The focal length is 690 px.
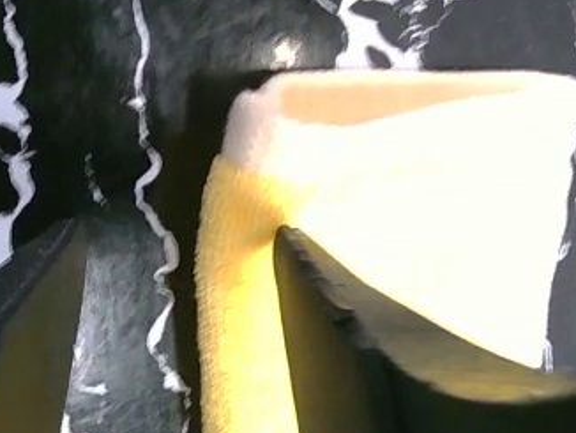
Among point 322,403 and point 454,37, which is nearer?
point 322,403

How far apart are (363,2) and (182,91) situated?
5.1 centimetres

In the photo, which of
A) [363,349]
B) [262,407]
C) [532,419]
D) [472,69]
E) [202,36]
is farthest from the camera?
[472,69]

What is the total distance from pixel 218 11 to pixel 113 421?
104 millimetres

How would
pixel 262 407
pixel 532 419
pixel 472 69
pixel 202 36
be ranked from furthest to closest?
1. pixel 472 69
2. pixel 262 407
3. pixel 202 36
4. pixel 532 419

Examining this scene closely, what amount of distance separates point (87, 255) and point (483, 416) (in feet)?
0.363

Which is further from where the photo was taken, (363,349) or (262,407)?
(262,407)

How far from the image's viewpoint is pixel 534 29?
202mm

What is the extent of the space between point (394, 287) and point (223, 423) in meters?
0.055

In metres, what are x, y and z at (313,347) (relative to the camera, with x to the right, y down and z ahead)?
(0.003, 0.019, 0.106)

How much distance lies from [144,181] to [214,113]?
0.074 feet

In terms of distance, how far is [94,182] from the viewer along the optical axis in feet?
0.490

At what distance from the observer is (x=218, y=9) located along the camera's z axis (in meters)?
0.150

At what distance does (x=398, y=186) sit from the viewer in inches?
6.95

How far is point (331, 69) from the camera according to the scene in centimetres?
17.1

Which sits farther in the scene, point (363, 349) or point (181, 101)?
point (181, 101)

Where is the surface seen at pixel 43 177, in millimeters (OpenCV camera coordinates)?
(-53, -8, 143)

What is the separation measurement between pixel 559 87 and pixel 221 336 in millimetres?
120

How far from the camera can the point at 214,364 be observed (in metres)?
0.170

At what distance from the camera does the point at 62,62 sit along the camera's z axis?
136mm

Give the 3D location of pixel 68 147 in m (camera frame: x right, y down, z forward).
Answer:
(-0.047, -0.015, 0.143)

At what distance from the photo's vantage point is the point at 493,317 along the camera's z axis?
0.677 ft

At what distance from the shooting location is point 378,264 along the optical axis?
18.0cm
